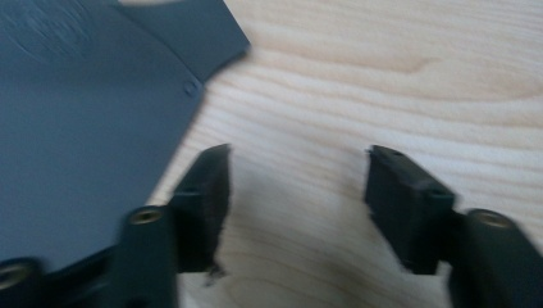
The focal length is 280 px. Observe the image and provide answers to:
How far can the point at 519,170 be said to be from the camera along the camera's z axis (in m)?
0.114

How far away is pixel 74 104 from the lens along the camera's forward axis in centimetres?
10.3

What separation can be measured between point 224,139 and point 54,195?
0.223 ft

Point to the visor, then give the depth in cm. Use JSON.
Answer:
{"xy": [82, 116], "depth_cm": 10.4}

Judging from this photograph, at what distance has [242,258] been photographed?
10.9 cm

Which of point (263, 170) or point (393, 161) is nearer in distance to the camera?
point (393, 161)

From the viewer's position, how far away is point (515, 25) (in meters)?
0.144

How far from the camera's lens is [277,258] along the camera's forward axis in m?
0.108

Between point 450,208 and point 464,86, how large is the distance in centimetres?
9.3

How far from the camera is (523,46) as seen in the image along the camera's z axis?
0.138 meters

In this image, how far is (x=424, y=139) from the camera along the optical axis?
12.2 centimetres

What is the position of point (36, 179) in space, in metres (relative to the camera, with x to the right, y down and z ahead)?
(-0.083, 0.009, 0.097)

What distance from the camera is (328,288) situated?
103 mm

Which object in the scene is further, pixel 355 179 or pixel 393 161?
pixel 355 179

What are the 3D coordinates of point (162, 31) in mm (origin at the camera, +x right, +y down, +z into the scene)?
(-47, -52, 119)

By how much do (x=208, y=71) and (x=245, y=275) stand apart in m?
0.096

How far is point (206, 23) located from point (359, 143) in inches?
3.49
